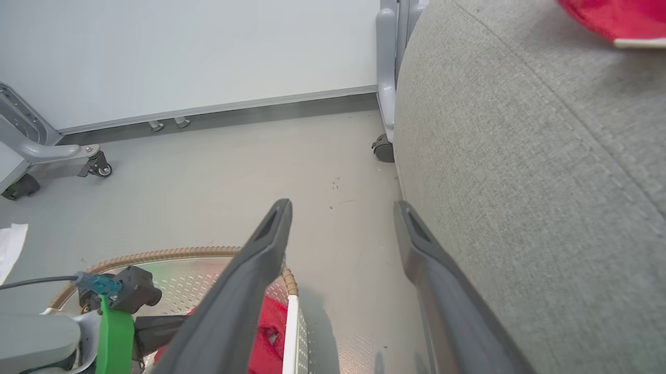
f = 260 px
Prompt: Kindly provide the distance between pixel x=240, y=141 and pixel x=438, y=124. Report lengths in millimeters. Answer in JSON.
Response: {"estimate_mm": 583}

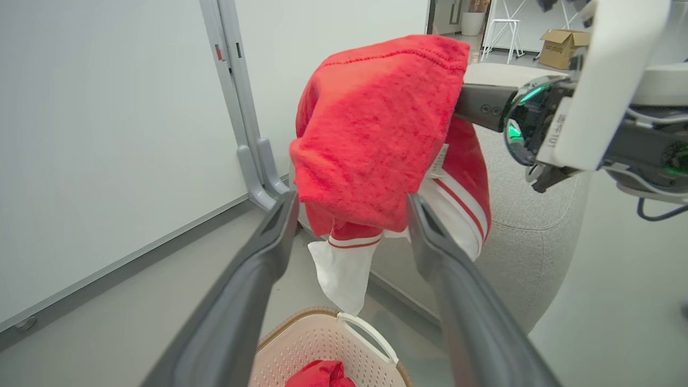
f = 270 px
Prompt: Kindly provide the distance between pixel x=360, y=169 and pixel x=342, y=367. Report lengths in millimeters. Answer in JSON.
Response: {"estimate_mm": 441}

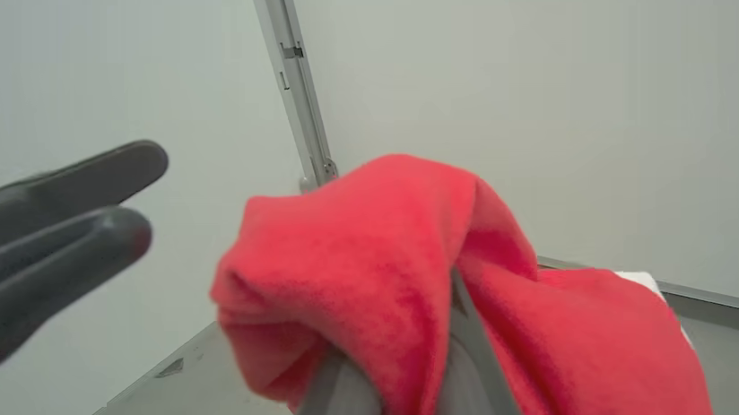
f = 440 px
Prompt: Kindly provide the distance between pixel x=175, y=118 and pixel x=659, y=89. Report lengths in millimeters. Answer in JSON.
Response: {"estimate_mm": 738}

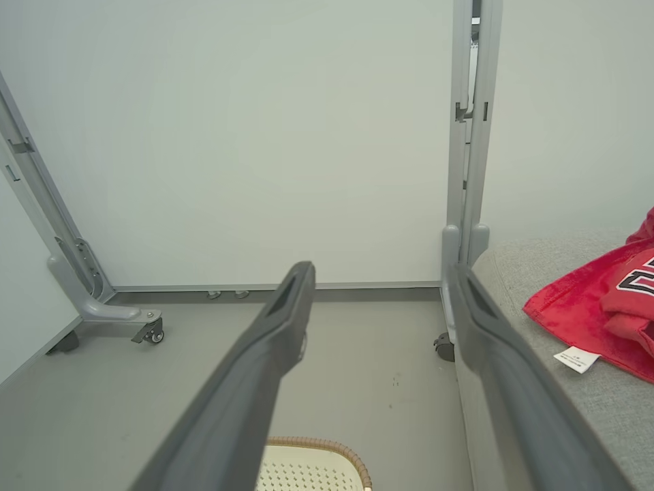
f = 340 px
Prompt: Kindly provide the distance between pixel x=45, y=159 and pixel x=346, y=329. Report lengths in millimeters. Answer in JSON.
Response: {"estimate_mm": 830}

